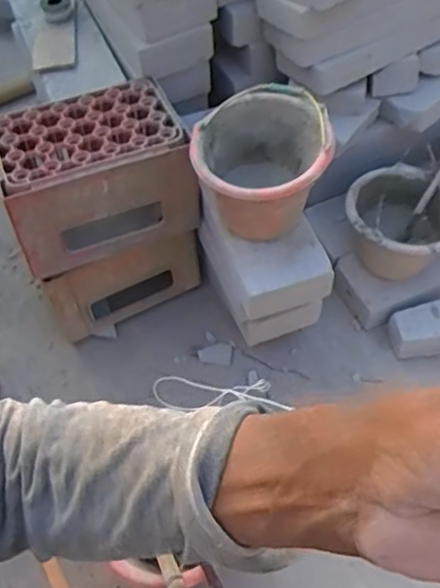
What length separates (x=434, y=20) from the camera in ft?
5.358

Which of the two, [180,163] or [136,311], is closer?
[180,163]

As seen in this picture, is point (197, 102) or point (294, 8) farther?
point (197, 102)

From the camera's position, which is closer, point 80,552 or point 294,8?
point 80,552

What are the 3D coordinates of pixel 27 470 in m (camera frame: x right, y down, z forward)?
(-0.104, 0.094, 0.332)

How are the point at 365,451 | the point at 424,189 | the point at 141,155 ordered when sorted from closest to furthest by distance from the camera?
the point at 365,451 < the point at 141,155 < the point at 424,189

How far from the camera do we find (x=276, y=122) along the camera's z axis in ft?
4.543

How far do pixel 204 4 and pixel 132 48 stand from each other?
0.683ft

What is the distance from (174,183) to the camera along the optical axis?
1445 mm

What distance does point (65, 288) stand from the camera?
1582mm

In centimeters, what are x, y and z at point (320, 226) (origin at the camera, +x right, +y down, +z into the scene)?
(30.2, -20.5, 185.9)

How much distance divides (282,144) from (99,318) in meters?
0.688

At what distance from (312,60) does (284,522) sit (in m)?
1.452

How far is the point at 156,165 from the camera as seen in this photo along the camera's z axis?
1377mm

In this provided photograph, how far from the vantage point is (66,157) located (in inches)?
53.85

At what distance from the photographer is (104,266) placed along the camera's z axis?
5.168 ft

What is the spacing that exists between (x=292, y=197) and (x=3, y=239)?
3.715 ft

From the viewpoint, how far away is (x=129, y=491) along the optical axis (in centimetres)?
30.4

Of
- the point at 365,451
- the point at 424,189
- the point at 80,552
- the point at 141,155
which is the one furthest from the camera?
the point at 424,189

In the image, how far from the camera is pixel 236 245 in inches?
55.93

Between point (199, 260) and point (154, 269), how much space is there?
0.466 ft

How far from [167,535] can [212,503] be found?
0.037 meters

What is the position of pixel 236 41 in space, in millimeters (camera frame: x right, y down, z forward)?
(43, -692, 1670)
